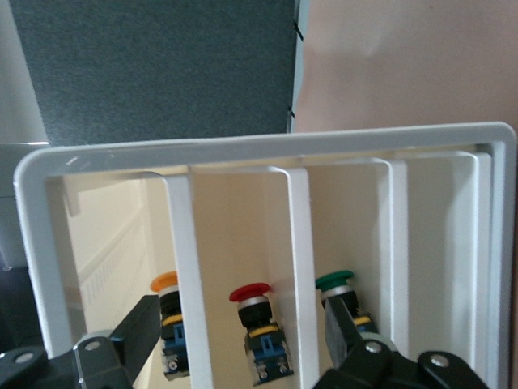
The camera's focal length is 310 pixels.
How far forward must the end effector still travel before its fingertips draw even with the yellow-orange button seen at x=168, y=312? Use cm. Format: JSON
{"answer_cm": 9.3}
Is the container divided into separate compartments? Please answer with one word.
Yes
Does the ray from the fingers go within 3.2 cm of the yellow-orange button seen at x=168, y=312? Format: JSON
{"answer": false}
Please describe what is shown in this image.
A light-coloured bin divided into compartments holds three push-button switches with differently coloured caps, with black gripper parts visible along the bottom edge.
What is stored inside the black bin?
The bin is white, not black; it holds push-button switches.
